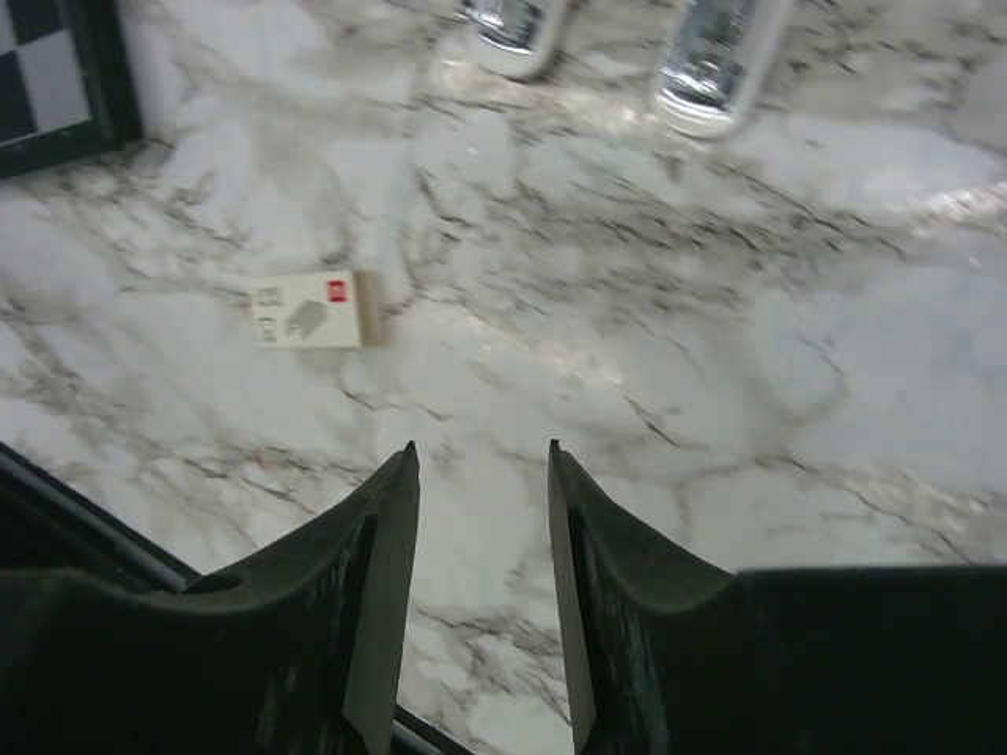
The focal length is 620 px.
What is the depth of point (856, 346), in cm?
18.8
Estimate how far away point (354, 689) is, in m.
0.09
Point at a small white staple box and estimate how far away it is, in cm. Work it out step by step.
Location: (317, 310)
Endpoints: (312, 274), (318, 346)
Apparent size = sqrt((318 - 312)**2 + (346 - 274)**2) = 72 px
Physical size ~ 2.9 cm
Distance = focal length * physical size / apparent size = 620 * 2.9 / 72 = 25.0 cm
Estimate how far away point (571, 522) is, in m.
0.10
